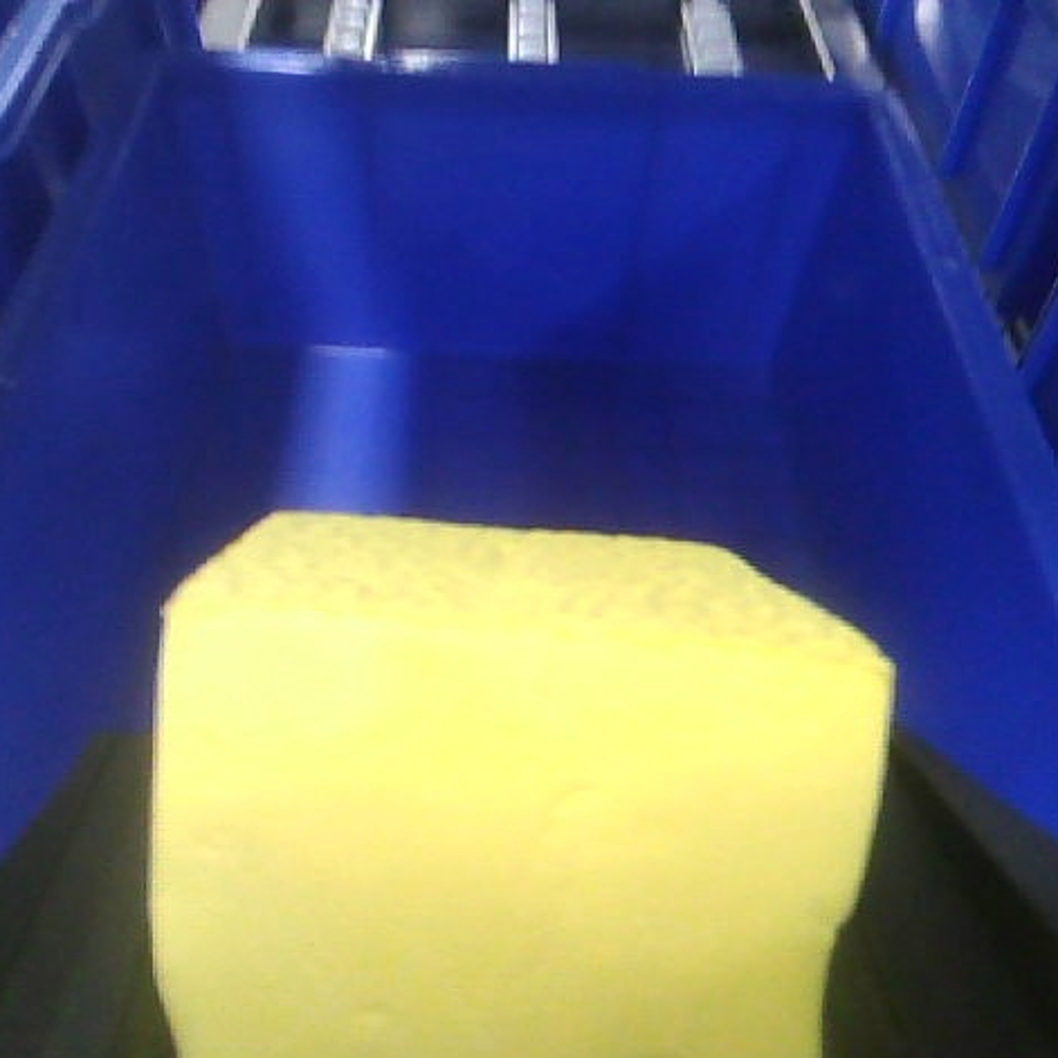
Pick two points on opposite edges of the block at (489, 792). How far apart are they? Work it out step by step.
True span ≈ 5.5 cm
Endpoints: (151, 792), (881, 792)
Span in the image = 881 - 151 = 730 px
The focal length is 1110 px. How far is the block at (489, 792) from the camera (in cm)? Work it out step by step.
Depth = focal length · true span / span in the image = 1110 · 5.5 / 730 = 8.4 cm
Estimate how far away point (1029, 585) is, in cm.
34.1
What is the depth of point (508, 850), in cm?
8.2
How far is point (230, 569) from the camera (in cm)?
9.0
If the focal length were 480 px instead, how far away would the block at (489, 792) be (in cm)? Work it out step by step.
Depth = focal length · true span / span in the image = 480 · 5.5 / 730 = 3.6 cm
